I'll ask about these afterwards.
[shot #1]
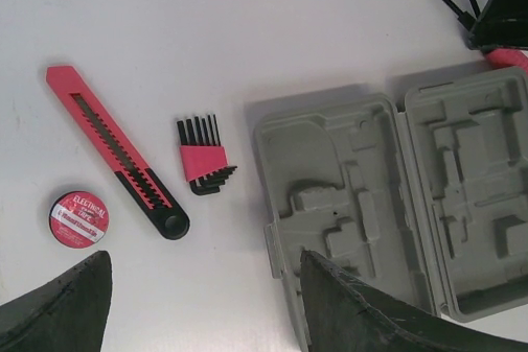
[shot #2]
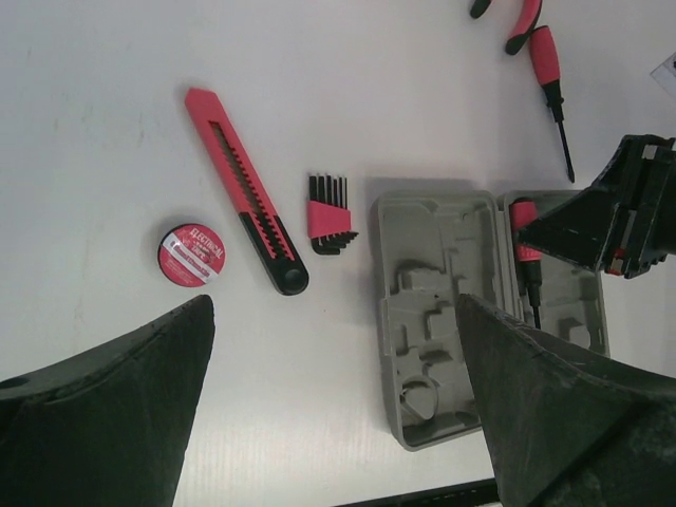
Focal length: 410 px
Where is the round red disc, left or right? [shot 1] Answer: left
